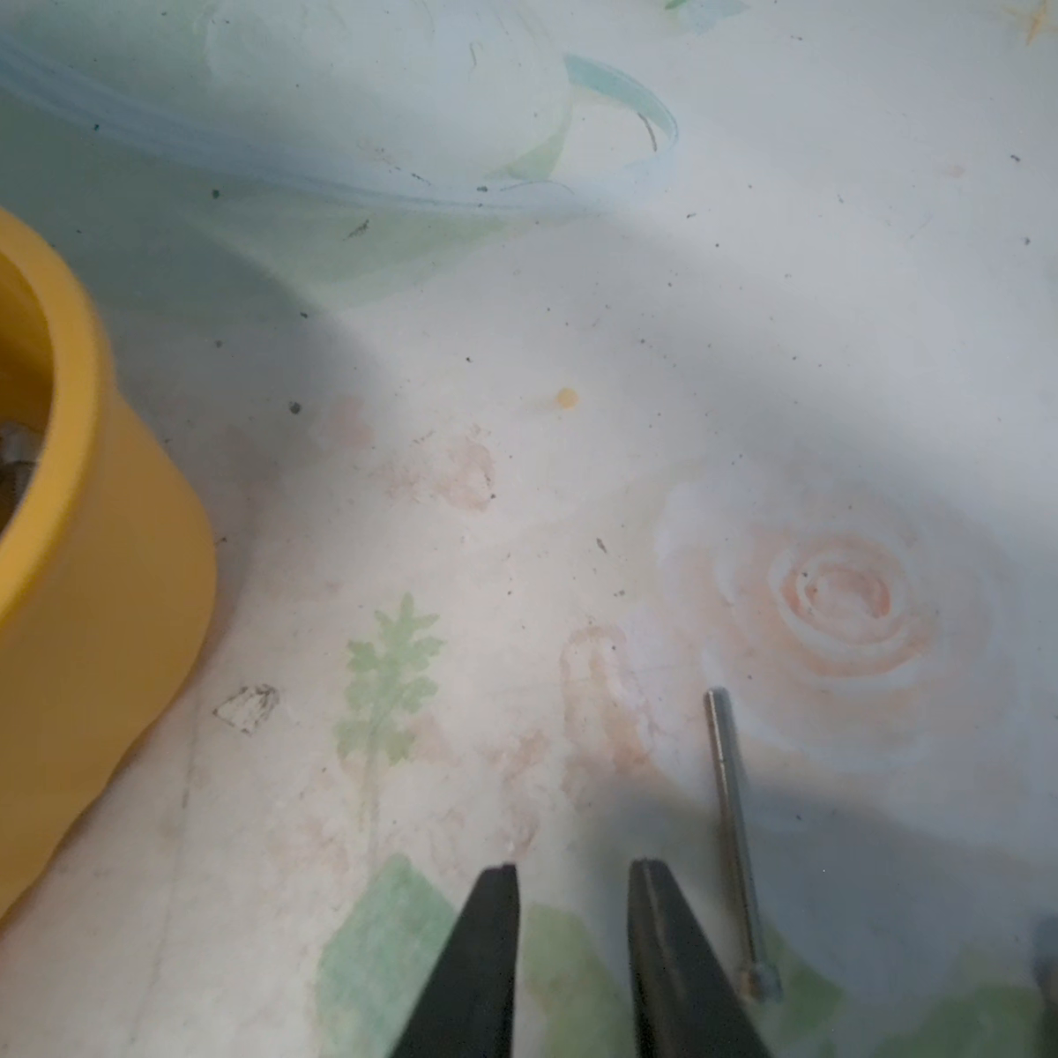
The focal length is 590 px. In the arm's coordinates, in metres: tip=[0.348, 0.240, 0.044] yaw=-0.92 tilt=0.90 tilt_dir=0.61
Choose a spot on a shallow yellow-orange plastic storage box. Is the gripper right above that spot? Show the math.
Shallow yellow-orange plastic storage box: pixel (0, 751)
Where the gripper would land: (552, 875)
Offset right in the picture ≈ -0.081 m
Offset up in the picture ≈ 0.016 m
Picture right, in the arm's axes = (cos(yaw), sin(yaw)) = (cos(-0.92), sin(-0.92)) = (0.606, -0.796)
Picture up, in the arm's axes = (-sin(yaw), cos(yaw)) = (0.796, 0.606)
Move = offset right · picture right + offset up · picture up = -0.081 · (0.606, -0.796) + 0.016 · (0.796, 0.606) = (-0.036, 0.074) m
New position = tip + move = (0.348, 0.240) + (-0.036, 0.074) = (0.312, 0.314) m
Distance to move = √((-0.036)² + 0.074²) = 0.082 m
Lined up (within 0.02 m)? 0.082 ≥ 0.02, so no
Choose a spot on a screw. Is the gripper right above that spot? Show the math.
Screw: pixel (758, 979)
Where the gripper would land: (552, 875)
Offset right in the picture ≈ 0.041 m
Offset up in the picture ≈ -0.017 m
Picture right, in the arm's axes = (cos(yaw), sin(yaw)) = (cos(-0.92), sin(-0.92)) = (0.606, -0.796)
Picture up, in the arm's axes = (-sin(yaw), cos(yaw)) = (0.796, 0.606)
Move = offset right · picture right + offset up · picture up = 0.041 · (0.606, -0.796) + (-0.017) · (0.796, 0.606) = (0.011, -0.043) m
New position = tip + move = (0.348, 0.240) + (0.011, -0.043) = (0.359, 0.197) m
Distance to move = √(0.011² + (-0.043)²) = 0.044 m
Lined up (within 0.02 m)? 0.044 ≥ 0.02, so no
